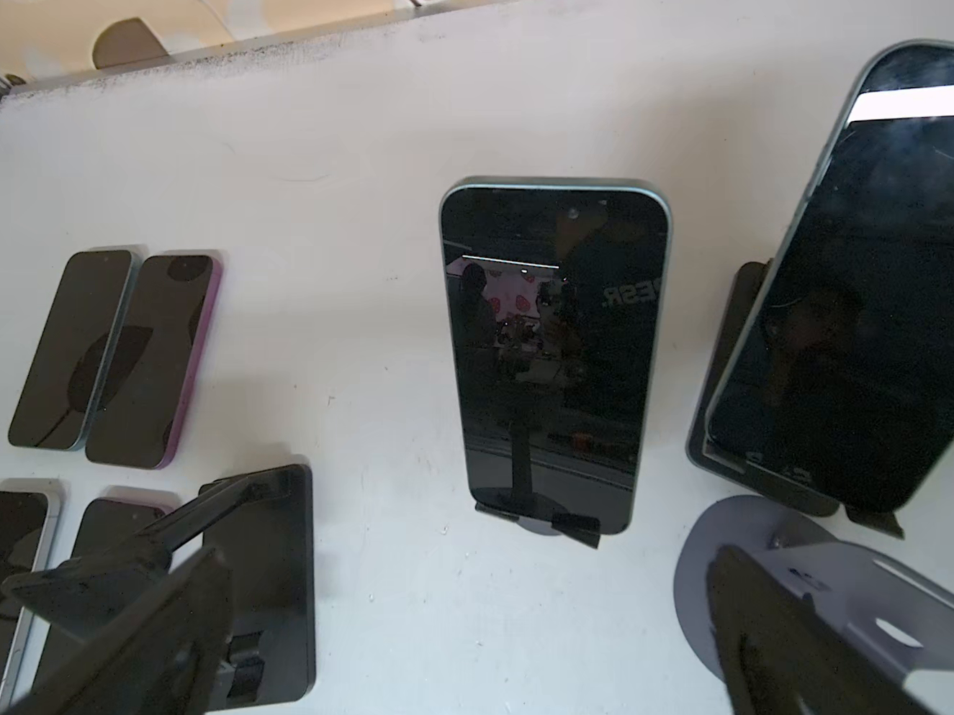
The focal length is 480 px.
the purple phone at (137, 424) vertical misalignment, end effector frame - down by 5.5 in
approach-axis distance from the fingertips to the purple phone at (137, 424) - 8.0 in
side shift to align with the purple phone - left by 9.1 in
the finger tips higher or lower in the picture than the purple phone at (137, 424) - lower
